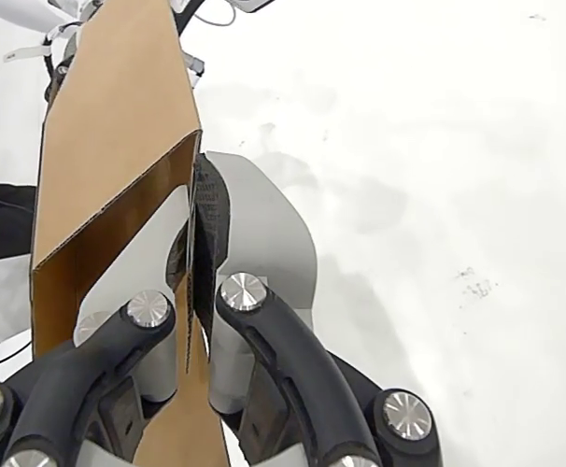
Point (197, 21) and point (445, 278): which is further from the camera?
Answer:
point (197, 21)
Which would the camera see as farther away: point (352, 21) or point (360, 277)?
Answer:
point (352, 21)
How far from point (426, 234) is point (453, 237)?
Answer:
approx. 2.1 centimeters
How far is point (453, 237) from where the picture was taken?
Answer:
approx. 38.0 centimeters
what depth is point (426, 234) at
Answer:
approx. 38.8 centimeters
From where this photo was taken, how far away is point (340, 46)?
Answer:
approx. 49.5 centimeters
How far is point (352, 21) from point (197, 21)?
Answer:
approx. 23.5 centimeters
